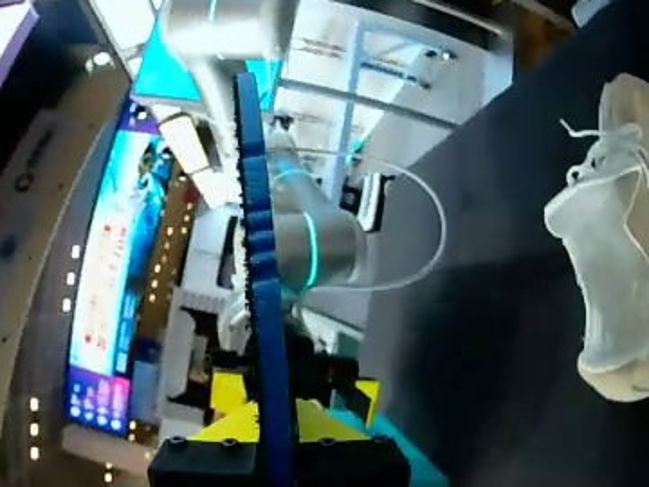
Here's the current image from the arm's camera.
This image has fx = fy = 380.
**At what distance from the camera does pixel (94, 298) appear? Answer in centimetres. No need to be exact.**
570 centimetres

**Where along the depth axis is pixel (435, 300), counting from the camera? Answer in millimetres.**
719 millimetres

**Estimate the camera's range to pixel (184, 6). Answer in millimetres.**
416 millimetres

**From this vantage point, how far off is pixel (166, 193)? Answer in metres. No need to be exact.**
6.24 metres

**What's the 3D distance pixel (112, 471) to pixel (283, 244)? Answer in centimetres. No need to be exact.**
747 centimetres

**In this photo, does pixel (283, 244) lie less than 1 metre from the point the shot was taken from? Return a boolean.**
True

